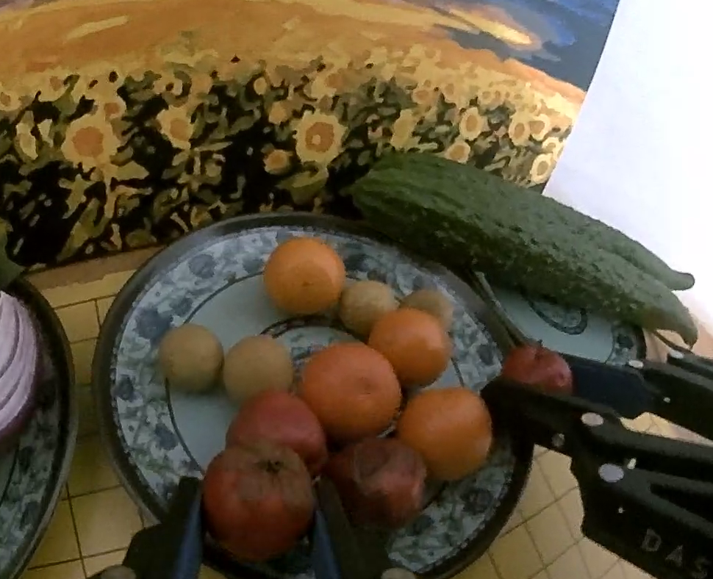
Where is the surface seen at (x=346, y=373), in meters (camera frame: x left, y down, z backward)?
(0.003, 0.027, -0.144)

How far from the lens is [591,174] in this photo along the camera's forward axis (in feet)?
1.122

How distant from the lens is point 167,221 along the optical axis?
20.9 centimetres

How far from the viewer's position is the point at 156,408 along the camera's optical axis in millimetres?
142

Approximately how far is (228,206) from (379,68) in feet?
0.347

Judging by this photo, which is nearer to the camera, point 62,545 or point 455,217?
point 62,545

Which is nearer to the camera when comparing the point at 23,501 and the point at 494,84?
the point at 23,501

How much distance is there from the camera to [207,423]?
14.6 cm

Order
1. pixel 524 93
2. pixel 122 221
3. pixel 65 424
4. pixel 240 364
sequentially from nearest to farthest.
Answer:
pixel 65 424
pixel 240 364
pixel 122 221
pixel 524 93

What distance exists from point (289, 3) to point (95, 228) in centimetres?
13.8

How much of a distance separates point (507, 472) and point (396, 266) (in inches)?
4.27

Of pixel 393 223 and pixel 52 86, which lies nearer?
pixel 52 86

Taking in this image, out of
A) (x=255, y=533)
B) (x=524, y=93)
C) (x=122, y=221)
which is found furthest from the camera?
(x=524, y=93)

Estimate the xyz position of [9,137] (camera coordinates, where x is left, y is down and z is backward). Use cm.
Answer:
(13.3, -7.1, -13.6)

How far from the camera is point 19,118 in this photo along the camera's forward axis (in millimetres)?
134

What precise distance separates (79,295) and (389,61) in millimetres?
187

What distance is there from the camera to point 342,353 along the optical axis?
5.88 inches

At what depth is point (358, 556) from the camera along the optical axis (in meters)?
0.079

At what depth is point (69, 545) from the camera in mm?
104

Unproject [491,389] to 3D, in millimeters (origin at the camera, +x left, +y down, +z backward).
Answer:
(-50, 34, -156)

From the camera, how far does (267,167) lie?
219mm

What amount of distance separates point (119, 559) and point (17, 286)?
11.6 centimetres

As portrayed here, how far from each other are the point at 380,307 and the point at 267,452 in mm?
93
